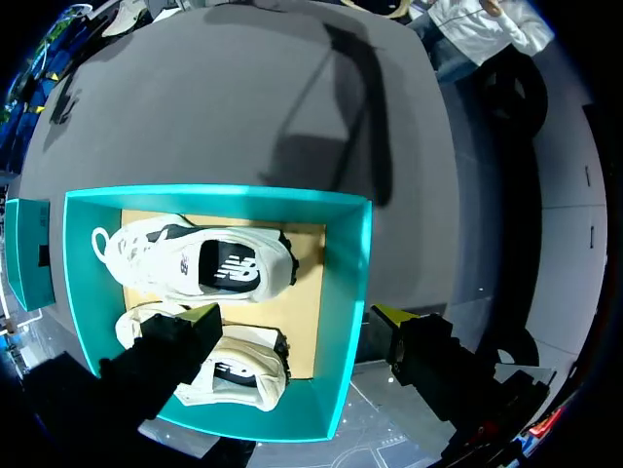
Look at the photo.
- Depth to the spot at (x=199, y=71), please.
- 10.7 inches
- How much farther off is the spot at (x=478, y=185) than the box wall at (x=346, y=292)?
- 40.9 inches
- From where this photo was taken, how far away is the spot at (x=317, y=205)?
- 6.8 inches
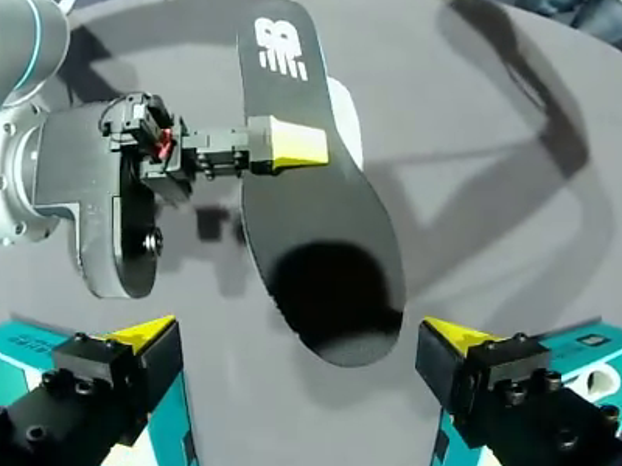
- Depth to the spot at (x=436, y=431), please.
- 17.4 inches
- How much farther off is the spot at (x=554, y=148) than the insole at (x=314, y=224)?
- 9.7 inches
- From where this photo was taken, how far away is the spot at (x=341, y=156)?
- 8.0 inches
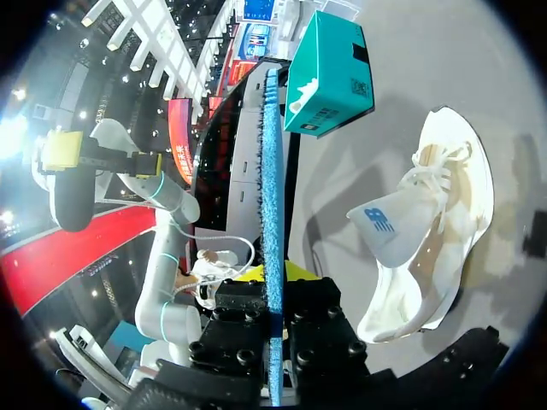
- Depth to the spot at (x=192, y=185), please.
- 100.7 inches
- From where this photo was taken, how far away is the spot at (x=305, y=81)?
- 25.0 inches
